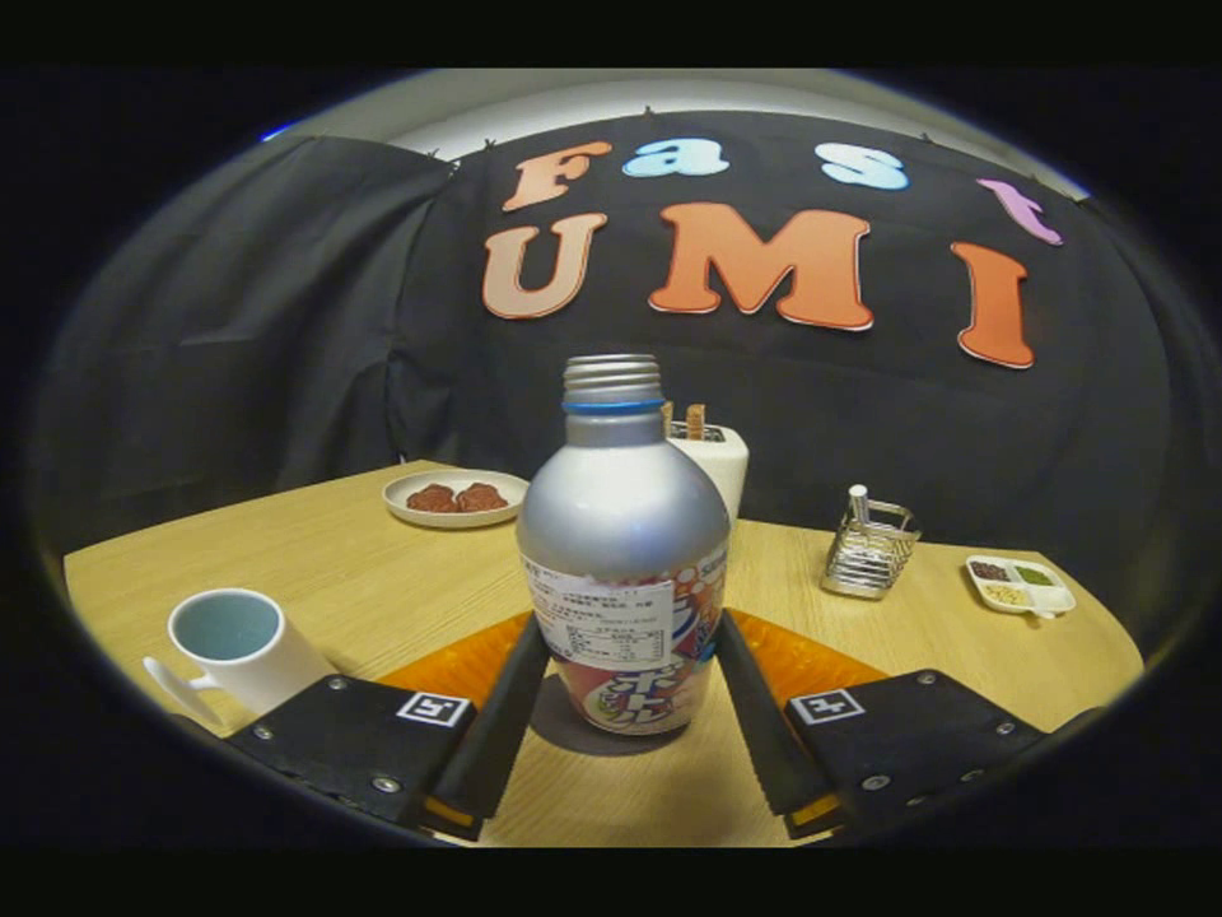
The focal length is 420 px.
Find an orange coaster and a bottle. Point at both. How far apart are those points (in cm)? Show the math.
Orange coaster: at (814, 662), depth ≈ 10.1 cm
Bottle: at (625, 561), depth ≈ 10.1 cm
Offset in the image plane ≈ 6.8 cm
Depth offset = 10.1 - 10.1 = 0.0 cm
Distance = √(offset in the image plane² + depth offset²) = √(6.8² + 0.0²) = 6.8 cm
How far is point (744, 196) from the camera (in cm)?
58.4
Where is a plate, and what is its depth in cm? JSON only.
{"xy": [455, 520], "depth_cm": 48.8}
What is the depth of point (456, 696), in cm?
8.9
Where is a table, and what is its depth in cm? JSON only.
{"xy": [343, 573], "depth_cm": 35.3}
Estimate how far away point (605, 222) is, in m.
0.693
